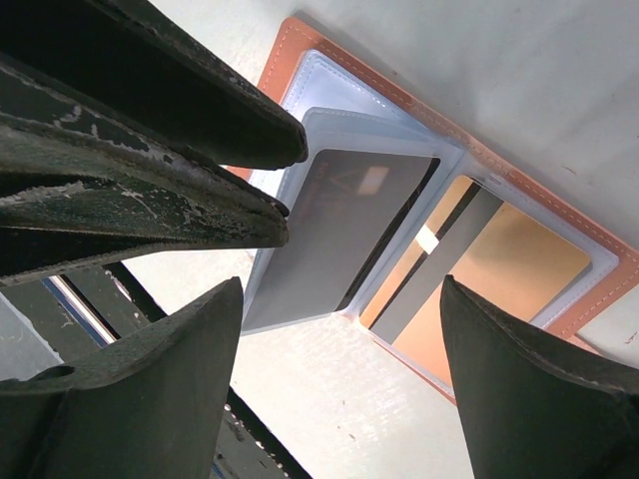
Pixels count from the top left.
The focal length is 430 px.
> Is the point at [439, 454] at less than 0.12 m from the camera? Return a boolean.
False
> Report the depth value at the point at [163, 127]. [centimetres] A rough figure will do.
Approximately 10 cm
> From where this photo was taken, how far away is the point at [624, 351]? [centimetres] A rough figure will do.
Approximately 16 cm
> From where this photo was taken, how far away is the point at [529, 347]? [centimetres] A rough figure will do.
Approximately 8 cm
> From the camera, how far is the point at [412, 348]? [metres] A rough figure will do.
Approximately 0.19 m
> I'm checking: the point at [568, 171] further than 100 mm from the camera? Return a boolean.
True
